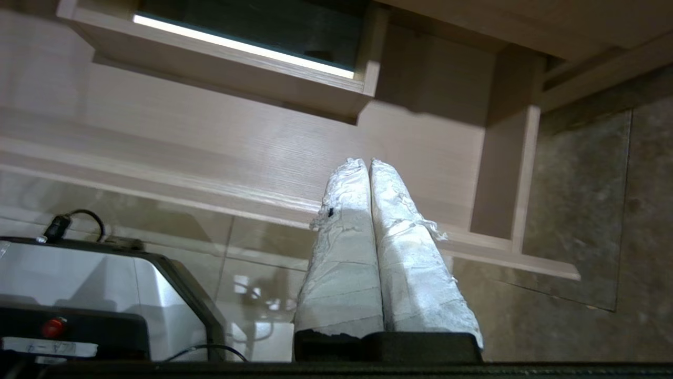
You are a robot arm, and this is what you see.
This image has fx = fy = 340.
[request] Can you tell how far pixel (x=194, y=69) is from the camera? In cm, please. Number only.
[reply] 49.4
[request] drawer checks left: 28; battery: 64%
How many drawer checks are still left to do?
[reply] There are 28 drawer checks left to do.
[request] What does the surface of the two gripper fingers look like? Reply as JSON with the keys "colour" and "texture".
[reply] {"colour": "white", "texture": "wrinkled and wrapped, with ragged edges"}
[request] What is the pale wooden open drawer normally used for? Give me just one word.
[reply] Storage
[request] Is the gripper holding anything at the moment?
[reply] No, there is nothing to be seen between the gripper's two fingers.
